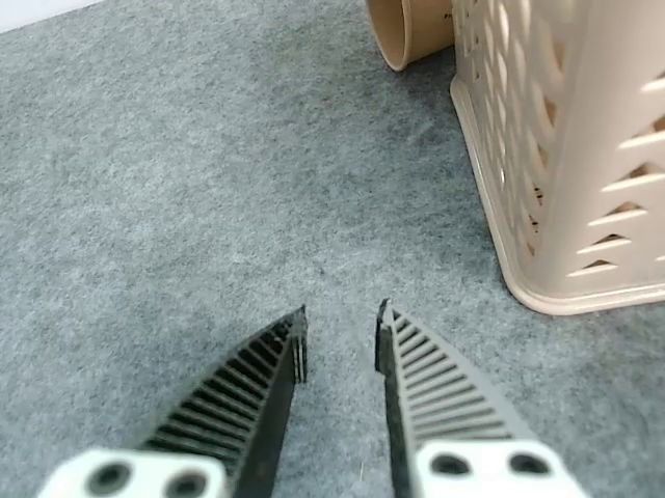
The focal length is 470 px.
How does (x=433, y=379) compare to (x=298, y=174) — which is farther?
(x=298, y=174)

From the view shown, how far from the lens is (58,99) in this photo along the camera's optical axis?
34.2 centimetres

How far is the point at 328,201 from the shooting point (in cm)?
23.0

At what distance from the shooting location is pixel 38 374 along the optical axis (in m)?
0.218

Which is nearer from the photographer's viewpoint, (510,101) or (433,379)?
(433,379)

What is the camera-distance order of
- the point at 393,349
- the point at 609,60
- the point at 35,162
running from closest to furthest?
the point at 609,60 → the point at 393,349 → the point at 35,162

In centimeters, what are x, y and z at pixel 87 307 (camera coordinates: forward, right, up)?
(23.2, -11.9, -3.0)

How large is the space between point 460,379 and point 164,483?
0.062 m

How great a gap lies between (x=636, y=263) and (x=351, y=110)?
162mm

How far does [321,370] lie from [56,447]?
0.382ft

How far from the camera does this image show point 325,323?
0.196m

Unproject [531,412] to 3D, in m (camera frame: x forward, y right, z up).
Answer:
(0.159, 0.068, -0.056)

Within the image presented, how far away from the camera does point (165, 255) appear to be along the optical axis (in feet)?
0.779

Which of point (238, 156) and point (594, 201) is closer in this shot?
point (594, 201)

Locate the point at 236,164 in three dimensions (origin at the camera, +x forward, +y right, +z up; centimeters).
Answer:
(26.0, -5.1, 4.6)

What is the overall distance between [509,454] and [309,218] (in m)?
0.163

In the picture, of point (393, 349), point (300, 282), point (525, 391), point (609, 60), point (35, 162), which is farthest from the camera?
point (35, 162)

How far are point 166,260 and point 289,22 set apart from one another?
192 millimetres

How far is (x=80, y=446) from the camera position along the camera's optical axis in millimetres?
194

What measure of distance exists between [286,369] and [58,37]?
41.3 cm

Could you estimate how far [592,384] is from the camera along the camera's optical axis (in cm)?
15.8

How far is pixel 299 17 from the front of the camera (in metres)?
0.324

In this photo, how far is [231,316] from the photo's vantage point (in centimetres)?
20.9
